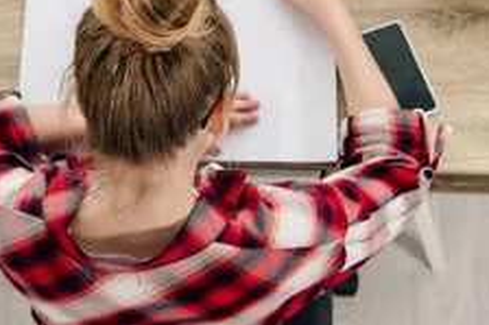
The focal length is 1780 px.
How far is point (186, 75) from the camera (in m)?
2.040
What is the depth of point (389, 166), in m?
2.298
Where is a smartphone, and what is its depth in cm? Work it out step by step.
Location: (400, 66)
Endpoints: (376, 27), (428, 112)
Size in the image = √((428 - 376)² + (112 - 27)²) = 100 px
True size ≈ 14.0 cm
Depth = focal length × true size / size in the image = 1780 × 14.0 / 100 = 249.2 cm
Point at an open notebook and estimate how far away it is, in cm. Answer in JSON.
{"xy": [258, 33], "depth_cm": 250.1}
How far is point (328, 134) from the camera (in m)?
2.444
